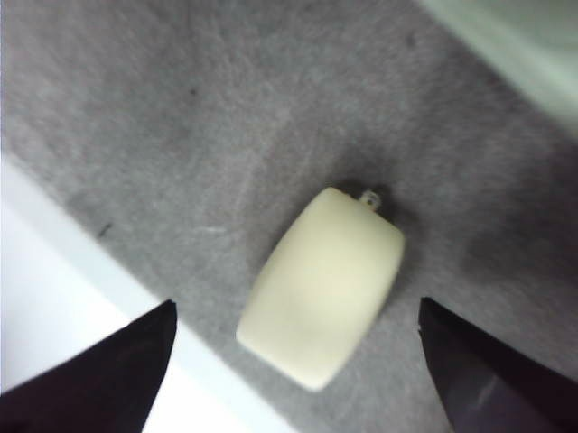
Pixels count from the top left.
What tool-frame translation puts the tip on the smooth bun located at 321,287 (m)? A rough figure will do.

Right by 0.01 m, up by 0.01 m, back by 0.00 m

